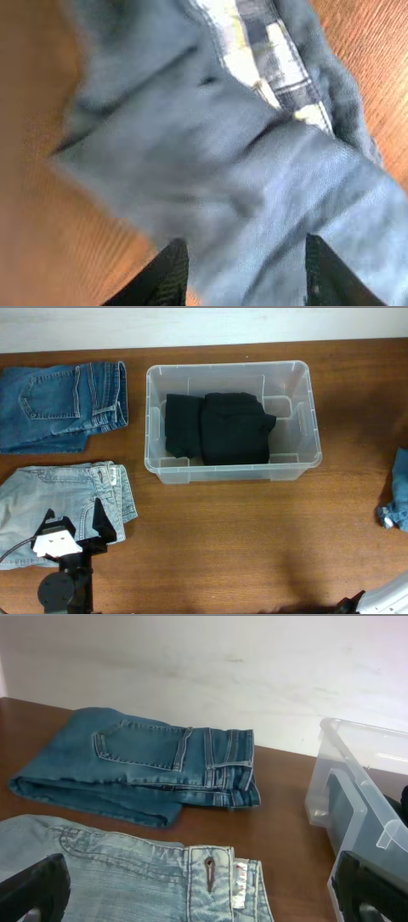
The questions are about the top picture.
The lateral and vertical move bringing the gripper in line with the denim garment located at column 246, row 153 is 0.5 centimetres right and 2.2 centimetres up.
The axial distance from the jaws to the denim garment located at column 246, row 153 is 3.3 centimetres.
